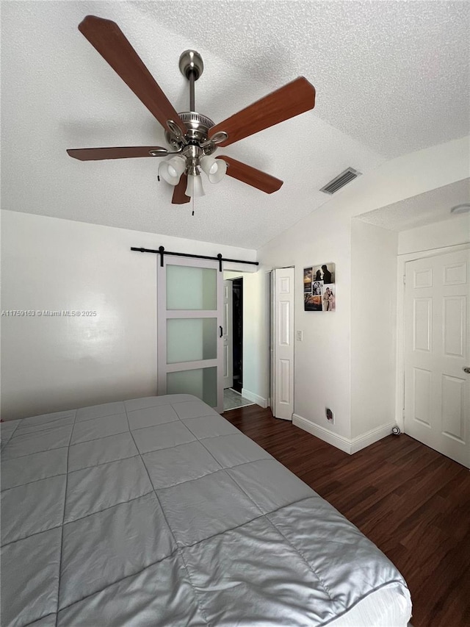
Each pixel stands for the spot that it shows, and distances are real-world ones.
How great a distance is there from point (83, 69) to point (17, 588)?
223 centimetres

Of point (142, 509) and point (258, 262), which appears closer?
point (142, 509)

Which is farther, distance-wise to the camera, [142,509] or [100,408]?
[100,408]

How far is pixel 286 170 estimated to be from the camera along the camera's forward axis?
228cm

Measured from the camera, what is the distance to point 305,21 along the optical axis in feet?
3.94

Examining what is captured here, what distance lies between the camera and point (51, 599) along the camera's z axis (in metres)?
0.66

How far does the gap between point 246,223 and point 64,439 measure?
2738 mm

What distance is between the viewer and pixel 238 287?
4.74 metres

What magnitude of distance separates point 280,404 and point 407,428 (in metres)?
1.50

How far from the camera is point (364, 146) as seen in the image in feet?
6.91

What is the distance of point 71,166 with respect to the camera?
6.51 feet

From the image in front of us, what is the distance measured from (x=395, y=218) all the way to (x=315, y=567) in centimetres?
289

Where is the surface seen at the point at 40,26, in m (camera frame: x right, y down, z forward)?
(-0.94, -1.39, 1.20)

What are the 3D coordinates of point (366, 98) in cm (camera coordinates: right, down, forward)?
(86, -141, 163)

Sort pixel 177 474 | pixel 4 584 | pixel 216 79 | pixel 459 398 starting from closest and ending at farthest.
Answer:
pixel 4 584 → pixel 177 474 → pixel 216 79 → pixel 459 398

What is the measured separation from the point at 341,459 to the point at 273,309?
1.87m

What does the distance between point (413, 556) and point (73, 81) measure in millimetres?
3447

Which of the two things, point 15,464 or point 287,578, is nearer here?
point 287,578

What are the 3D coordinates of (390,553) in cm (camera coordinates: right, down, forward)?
(95, 146, 152)

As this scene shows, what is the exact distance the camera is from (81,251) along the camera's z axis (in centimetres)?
265

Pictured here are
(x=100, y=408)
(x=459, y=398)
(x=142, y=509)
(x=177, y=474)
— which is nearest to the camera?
(x=142, y=509)

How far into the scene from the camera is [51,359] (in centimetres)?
252

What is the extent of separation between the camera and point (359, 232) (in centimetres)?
262
